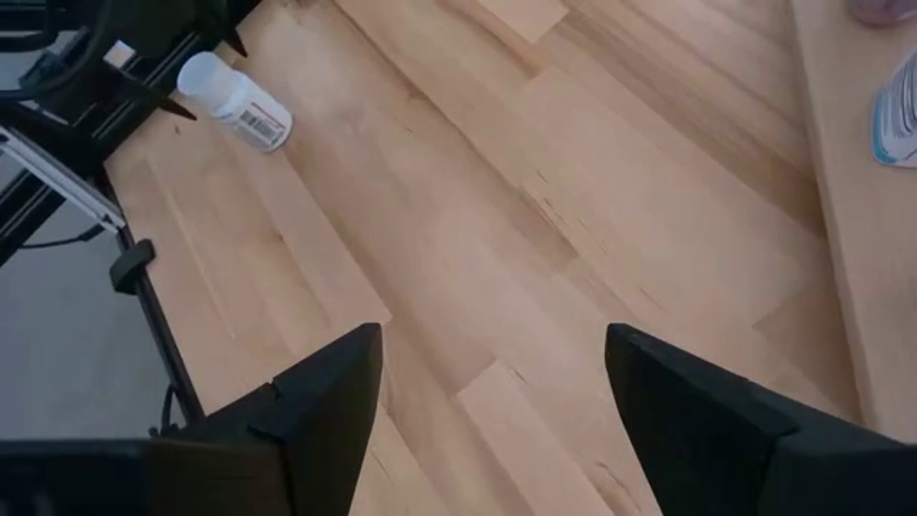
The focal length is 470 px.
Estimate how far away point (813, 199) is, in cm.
28.9
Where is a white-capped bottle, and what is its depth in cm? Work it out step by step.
Location: (215, 85)
Edges: (220, 121), (251, 81)
Apparent size = √((251 − 220)² + (121 − 81)²) = 51 px
Real size ≈ 4.4 cm
Distance from the camera = focal length × real size / apparent size = 470 × 4.4 / 51 = 40.5 cm
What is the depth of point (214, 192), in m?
0.481
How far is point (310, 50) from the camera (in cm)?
48.3
